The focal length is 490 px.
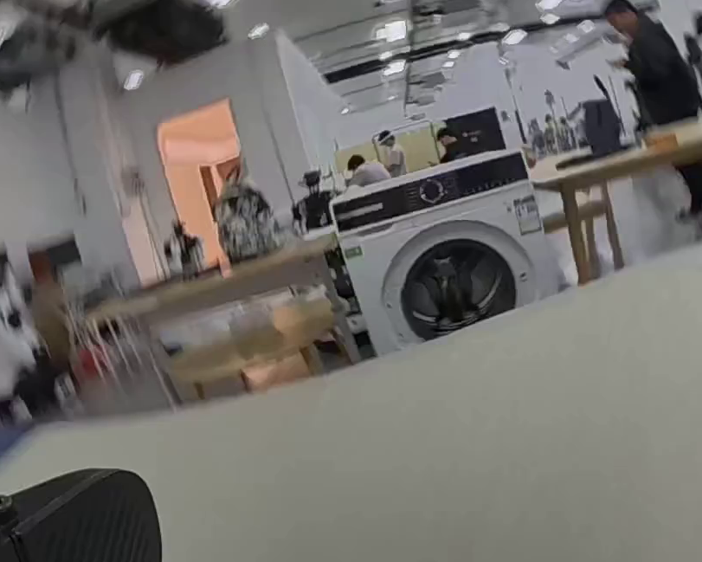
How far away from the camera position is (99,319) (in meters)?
1.623

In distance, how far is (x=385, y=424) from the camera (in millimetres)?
689

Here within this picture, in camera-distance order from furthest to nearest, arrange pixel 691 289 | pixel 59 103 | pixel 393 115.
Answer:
pixel 393 115, pixel 59 103, pixel 691 289

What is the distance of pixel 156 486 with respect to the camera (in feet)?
2.312

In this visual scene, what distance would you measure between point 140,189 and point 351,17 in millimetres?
4999

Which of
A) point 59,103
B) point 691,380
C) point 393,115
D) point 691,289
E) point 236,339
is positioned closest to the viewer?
point 691,380

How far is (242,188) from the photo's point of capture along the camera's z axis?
1743 millimetres

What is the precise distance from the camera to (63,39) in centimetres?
516.6

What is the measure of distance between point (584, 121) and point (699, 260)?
1233 millimetres

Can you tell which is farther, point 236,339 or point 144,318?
point 236,339

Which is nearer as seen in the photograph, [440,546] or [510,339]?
[440,546]

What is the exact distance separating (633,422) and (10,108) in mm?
6927

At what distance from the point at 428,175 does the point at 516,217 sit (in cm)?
29.1

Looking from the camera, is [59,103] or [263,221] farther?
[59,103]

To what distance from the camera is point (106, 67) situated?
595.6cm

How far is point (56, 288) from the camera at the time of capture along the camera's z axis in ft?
15.363

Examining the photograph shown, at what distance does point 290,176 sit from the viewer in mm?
6424

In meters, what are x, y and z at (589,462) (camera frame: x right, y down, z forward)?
(0.235, 0.192, 0.441)

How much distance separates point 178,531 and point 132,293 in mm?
1438

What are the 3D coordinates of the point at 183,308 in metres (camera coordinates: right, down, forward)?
(-0.575, 0.100, 1.638)

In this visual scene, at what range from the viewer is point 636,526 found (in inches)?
13.26

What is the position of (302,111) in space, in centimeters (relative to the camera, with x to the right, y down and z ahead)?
(-73.0, -236.4, 666.7)

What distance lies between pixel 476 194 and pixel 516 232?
16.9cm
